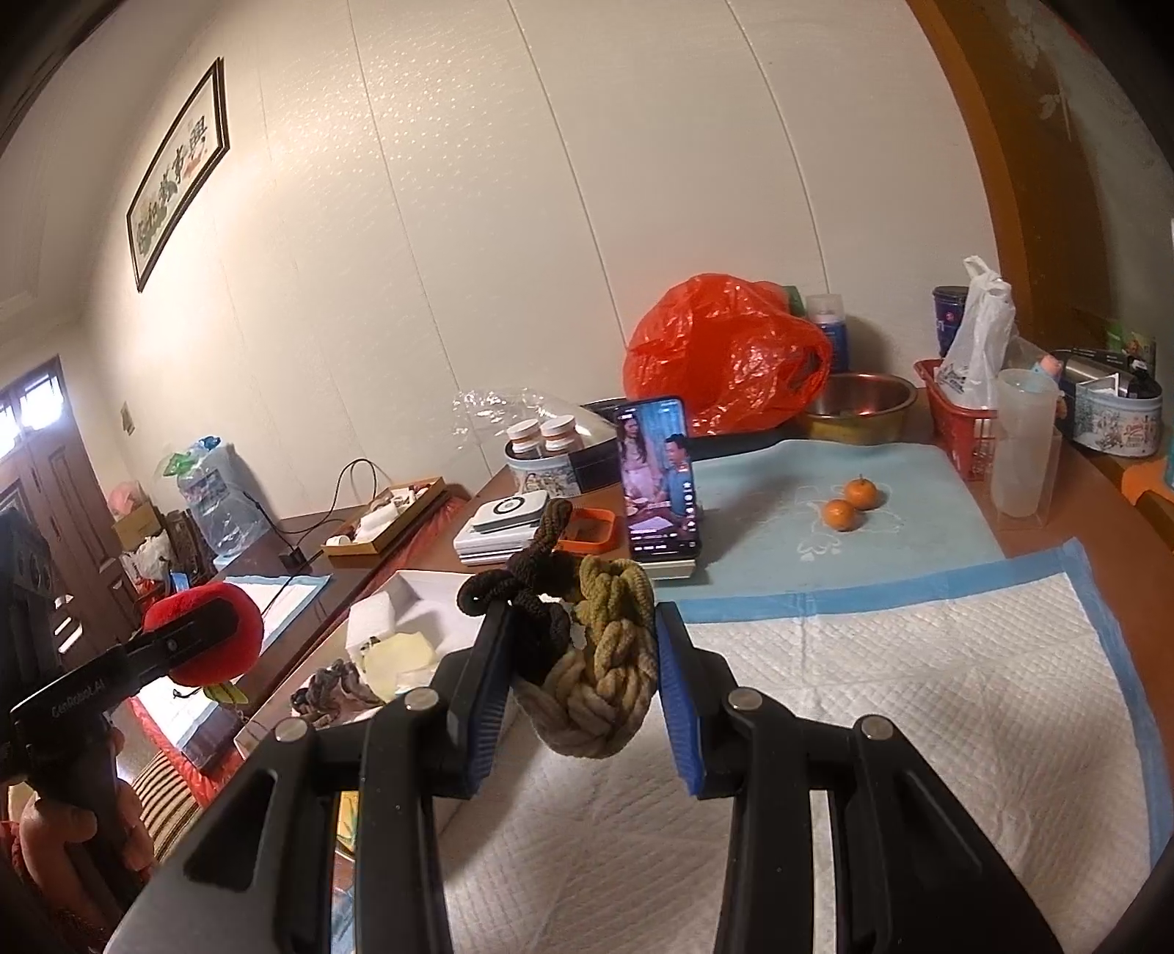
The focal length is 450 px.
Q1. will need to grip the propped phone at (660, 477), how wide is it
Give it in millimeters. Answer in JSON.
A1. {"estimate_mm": 71}

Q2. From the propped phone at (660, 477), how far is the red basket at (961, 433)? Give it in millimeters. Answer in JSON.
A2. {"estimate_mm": 363}

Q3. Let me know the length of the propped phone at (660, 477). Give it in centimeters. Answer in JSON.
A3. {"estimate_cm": 16.7}

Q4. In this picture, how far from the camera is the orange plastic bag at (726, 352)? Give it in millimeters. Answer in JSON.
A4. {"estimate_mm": 557}

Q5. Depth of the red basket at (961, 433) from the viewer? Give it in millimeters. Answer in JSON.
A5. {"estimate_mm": 376}

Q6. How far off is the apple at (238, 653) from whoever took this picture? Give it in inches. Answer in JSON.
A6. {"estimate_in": 6.0}

